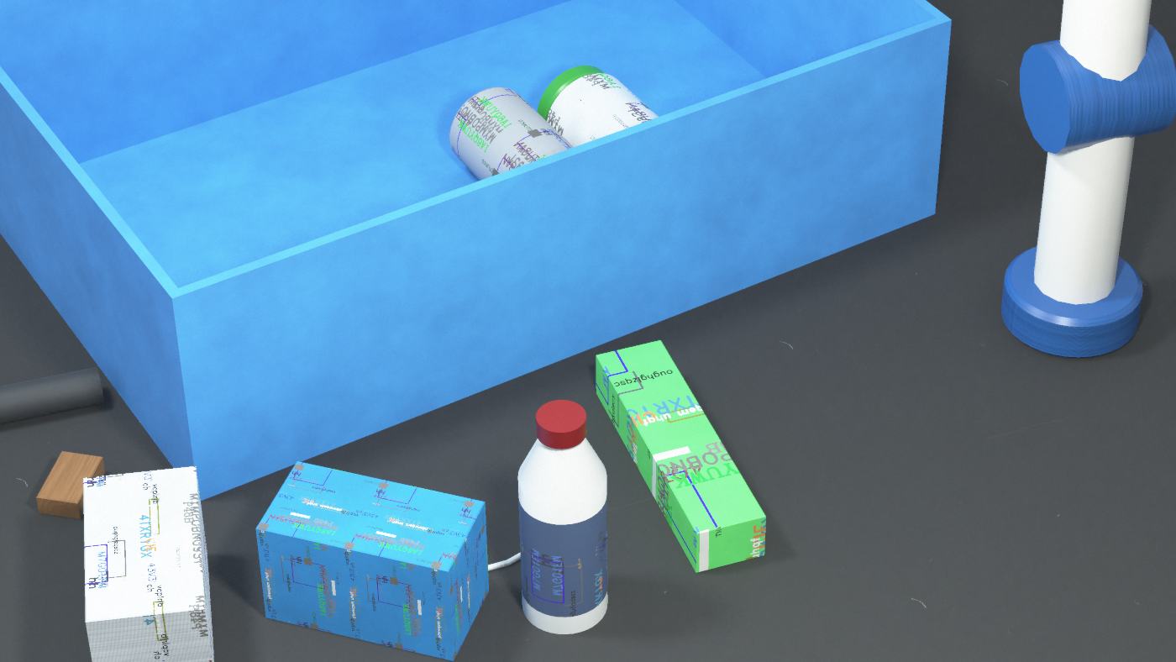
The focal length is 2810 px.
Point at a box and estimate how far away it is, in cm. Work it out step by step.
Location: (374, 559)
Edges: (256, 535), (488, 585)
Apparent span = sqrt((488 - 256)**2 + (585 - 535)**2) = 237 px
True span ~ 15.0 cm
Depth = focal length * true span / apparent span = 2810 * 15.0 / 237 = 177.8 cm
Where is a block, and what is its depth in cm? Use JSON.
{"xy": [68, 484], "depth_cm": 183.6}
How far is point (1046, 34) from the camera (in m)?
2.27
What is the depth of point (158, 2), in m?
2.10
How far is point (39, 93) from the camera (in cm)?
208.3
